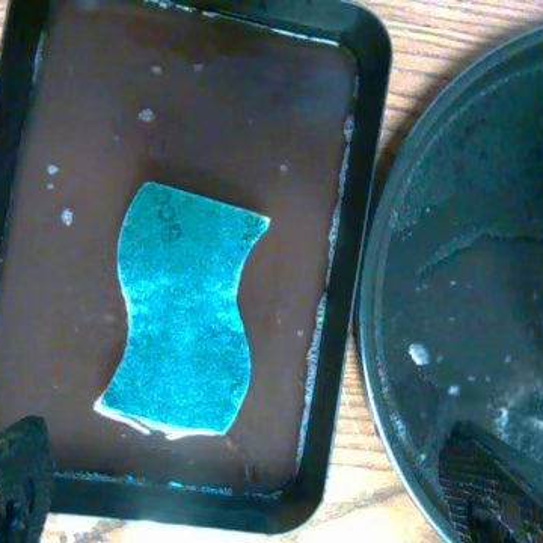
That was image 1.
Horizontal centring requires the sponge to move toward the right.
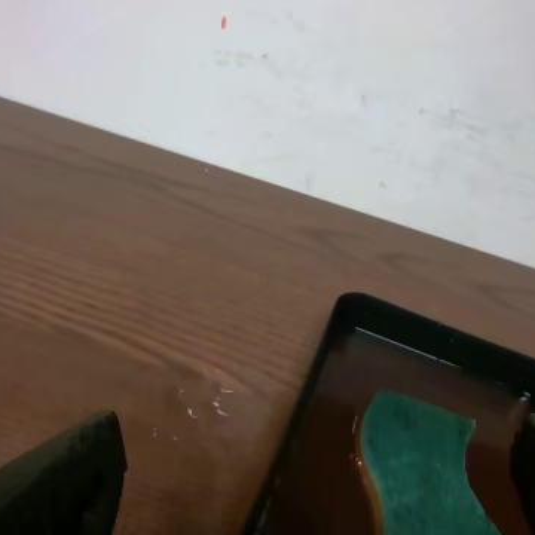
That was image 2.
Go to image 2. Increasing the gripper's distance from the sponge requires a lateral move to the left.
